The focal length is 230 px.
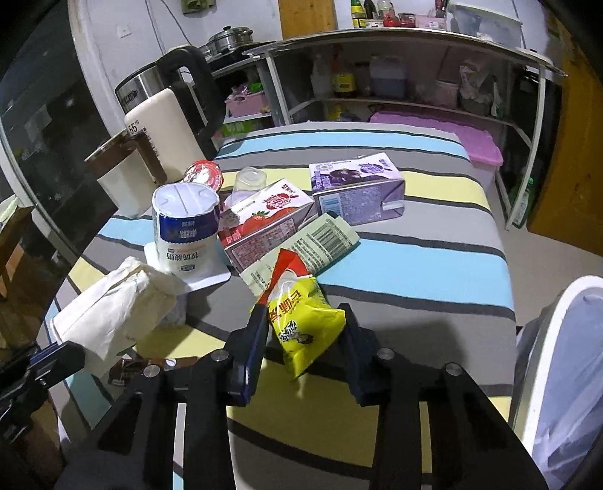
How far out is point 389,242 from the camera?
6.40 inches

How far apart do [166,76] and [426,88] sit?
3.191 feet

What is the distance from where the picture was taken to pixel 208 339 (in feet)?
0.47

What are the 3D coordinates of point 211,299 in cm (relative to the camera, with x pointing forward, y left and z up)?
(16.6, 6.7, -3.5)

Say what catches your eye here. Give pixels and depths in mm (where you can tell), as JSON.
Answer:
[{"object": "striped cloth", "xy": [415, 264], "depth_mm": 145}, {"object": "yoghurt cup", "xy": [187, 230], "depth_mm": 129}, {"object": "purple carton", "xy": [358, 189], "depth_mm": 157}, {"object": "pale green wrapper", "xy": [317, 241], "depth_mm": 155}, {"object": "liner", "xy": [558, 339]}, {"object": "strawberry milk carton", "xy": [268, 226], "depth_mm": 153}]

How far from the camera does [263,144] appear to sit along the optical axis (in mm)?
339

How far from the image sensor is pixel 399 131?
27.9 cm

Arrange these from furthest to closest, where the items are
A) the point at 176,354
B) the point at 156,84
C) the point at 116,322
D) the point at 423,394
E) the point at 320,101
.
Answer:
the point at 320,101, the point at 156,84, the point at 176,354, the point at 116,322, the point at 423,394

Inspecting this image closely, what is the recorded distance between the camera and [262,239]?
15.4cm

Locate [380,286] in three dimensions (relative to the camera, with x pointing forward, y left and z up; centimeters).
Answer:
(14.2, -5.2, -2.1)

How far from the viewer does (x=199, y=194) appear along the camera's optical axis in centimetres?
14.2

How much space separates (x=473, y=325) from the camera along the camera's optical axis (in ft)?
0.35

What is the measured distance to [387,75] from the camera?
73.2 cm

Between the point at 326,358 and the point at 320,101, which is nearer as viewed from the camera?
the point at 326,358

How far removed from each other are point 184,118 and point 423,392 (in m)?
0.42

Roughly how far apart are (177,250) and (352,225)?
0.430 ft

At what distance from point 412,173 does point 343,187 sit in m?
0.11

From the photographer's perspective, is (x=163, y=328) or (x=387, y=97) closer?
(x=163, y=328)
